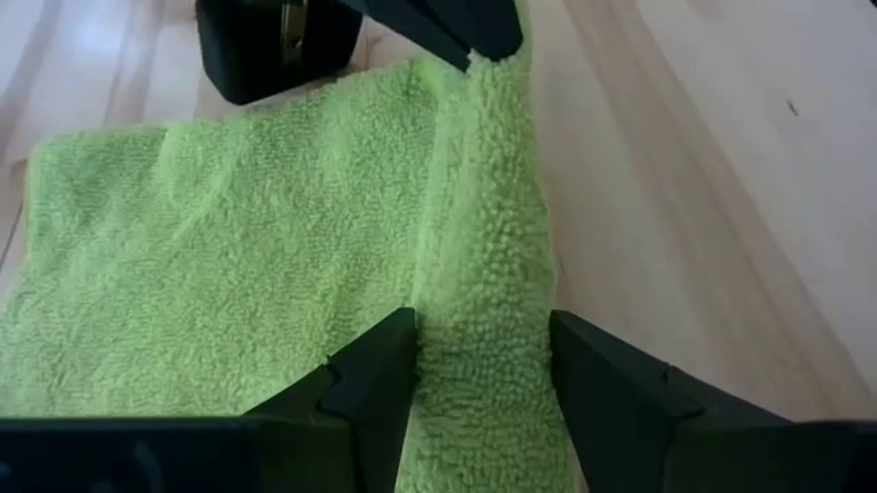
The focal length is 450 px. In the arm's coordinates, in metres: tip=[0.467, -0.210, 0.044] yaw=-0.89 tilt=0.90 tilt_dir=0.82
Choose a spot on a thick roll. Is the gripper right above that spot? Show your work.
Thick roll: at (483, 260)
Going straight down, the gripper lands at: (483, 329)
Offset right in the picture ≈ 0.002 m
Offset up in the picture ≈ 0.012 m
Picture right, in the arm's axes = (cos(yaw), sin(yaw)) = (cos(-0.89), sin(-0.89)) = (0.629, -0.777)
Picture up, in the arm's axes = (-sin(yaw), cos(yaw)) = (0.777, 0.629)
Move = offset right * picture right + offset up * picture up = 0.002 * (0.629, -0.777) + 0.012 * (0.777, 0.629) = (0.011, 0.006) m
Target = tip + move = (0.467, -0.210) + (0.011, 0.006) = (0.478, -0.204) m
Distance to move = sqrt(0.011^2 + 0.006^2) = 0.013 m
Lined up (within 0.02 m)? 0.013 < 0.02, so yes
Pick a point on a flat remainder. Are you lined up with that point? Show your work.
Flat remainder: at (206, 260)
Going straight down, the gripper lands at: (483, 329)
Offset right in the picture ≈ -0.105 m
Offset up in the picture ≈ 0.043 m
Picture right, in the arm's axes = (cos(yaw), sin(yaw)) = (cos(-0.89), sin(-0.89)) = (0.629, -0.777)
Picture up, in the arm's axes = (-sin(yaw), cos(yaw)) = (0.777, 0.629)
Move = offset right * picture right + offset up * picture up = -0.105 * (0.629, -0.777) + 0.043 * (0.777, 0.629) = (-0.033, 0.109) m
Target = tip + move = (0.467, -0.210) + (-0.033, 0.109) = (0.434, -0.101) m
Distance to move = sqrt((-0.033)^2 + 0.109^2) = 0.114 m
Lined up (within 0.02 m)? 0.114 >= 0.02, so no
